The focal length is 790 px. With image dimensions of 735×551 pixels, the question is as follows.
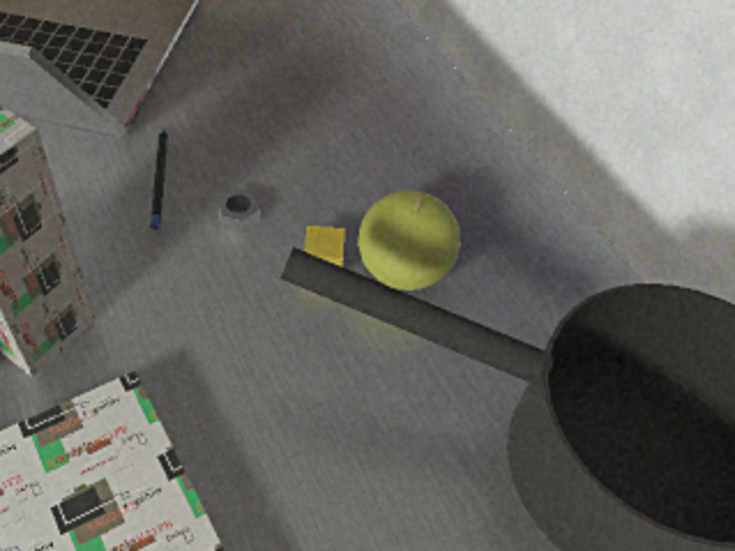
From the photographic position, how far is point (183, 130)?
2.330 ft

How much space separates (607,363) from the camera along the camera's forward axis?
606 millimetres

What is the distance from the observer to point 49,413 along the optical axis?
499 millimetres

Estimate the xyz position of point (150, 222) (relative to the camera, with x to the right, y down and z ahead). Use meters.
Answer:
(-0.180, -0.044, 0.634)

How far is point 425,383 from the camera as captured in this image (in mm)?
582

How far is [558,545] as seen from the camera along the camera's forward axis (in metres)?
0.519

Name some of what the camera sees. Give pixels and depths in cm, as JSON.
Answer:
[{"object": "nut", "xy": [238, 201], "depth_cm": 65.5}, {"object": "pot", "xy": [646, 425], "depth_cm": 57.8}]

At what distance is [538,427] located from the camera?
19.35 inches

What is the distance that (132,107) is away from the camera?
705 millimetres

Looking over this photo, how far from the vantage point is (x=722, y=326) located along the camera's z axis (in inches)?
21.51
